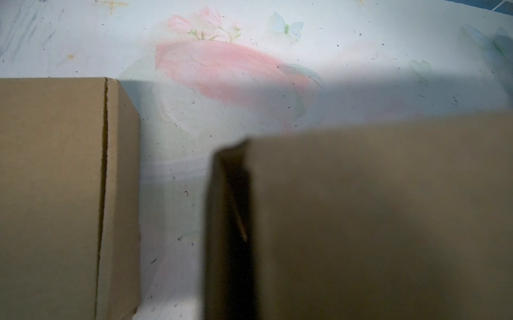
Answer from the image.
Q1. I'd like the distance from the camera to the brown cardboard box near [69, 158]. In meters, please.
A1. 0.105

